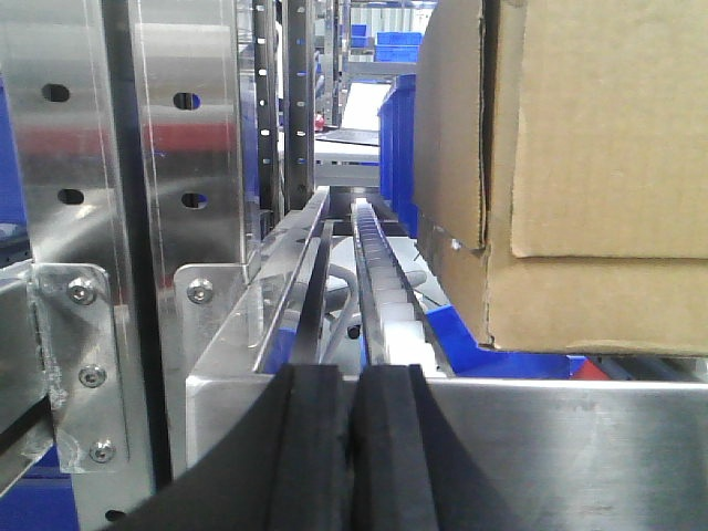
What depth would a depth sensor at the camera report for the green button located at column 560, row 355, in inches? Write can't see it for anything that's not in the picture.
can't see it
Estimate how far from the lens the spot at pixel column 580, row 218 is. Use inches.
9.1
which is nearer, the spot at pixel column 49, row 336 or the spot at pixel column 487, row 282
spot at pixel column 487, row 282
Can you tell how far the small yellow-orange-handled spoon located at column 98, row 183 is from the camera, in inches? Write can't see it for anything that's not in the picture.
can't see it
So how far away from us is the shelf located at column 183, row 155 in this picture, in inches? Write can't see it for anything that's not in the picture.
10.4
